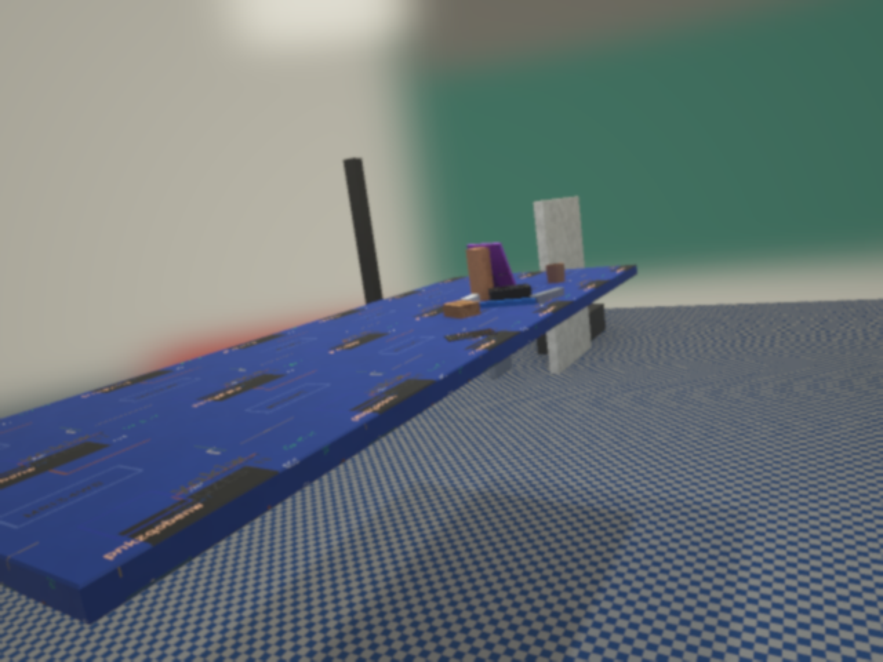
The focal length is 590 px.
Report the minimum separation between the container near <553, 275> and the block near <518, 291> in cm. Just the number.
19.6

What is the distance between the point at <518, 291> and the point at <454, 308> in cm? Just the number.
17.2

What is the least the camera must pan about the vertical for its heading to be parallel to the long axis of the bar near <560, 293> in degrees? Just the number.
48

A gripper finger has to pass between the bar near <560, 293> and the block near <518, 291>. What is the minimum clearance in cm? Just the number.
1.8

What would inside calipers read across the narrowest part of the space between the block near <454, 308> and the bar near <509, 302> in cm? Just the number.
3.9

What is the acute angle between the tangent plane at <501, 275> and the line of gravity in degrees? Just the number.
17

